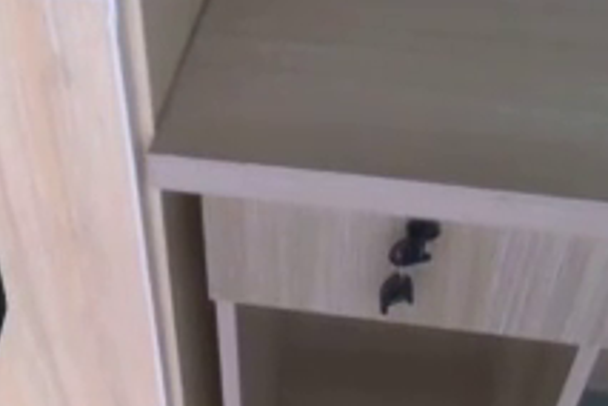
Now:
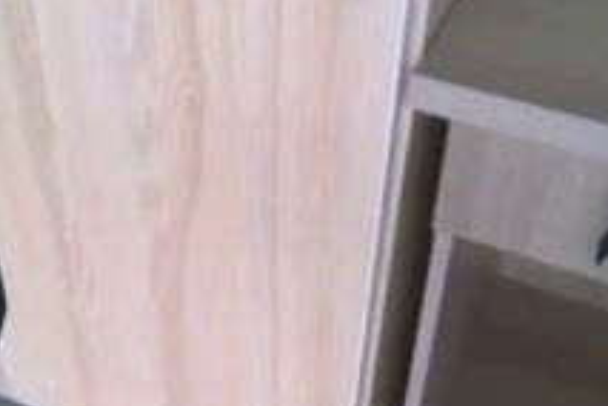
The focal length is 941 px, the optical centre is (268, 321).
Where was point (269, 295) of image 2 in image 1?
[57, 394]
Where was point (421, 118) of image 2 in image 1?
[169, 196]
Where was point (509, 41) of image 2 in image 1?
[246, 96]
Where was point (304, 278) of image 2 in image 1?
[88, 372]
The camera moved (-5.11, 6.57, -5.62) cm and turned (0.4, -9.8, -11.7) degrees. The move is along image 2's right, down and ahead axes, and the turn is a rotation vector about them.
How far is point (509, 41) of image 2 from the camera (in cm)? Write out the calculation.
Match in image 1: (246, 96)
Lens distortion: small
Corrected for the turn = (246, 96) rotated by (-0.4, 9.8, 11.7) degrees = (453, 116)
Shift in y = 116 - 41 = 75 px
Pixels from centre = 116 - 321 = -205 px
Depth = (focal length · move down - pixels from centre · move ahead) / shift = (941 · 6.57 - (-205) · (-5.62)) / 75 = (6182.37 - 1152.1) / 75 = 5030.27 / 75 = 67.1 cm
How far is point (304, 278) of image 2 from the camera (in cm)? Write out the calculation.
Match in image 1: (88, 372)
Lens distortion: small
Corrected for the turn = (88, 372) rotated by (-0.4, 9.8, 11.7) degrees = (243, 357)
Shift in y = 357 - 278 = 79 px
Pixels from centre = 357 - 321 = 36 px
Depth = (focal length · move down - pixels from centre · move ahead) / shift = (941 · 6.57 - 36 · (-5.62)) / 79 = (6182.37 - (-202.32)) / 79 = 6384.69 / 79 = 80.8 cm
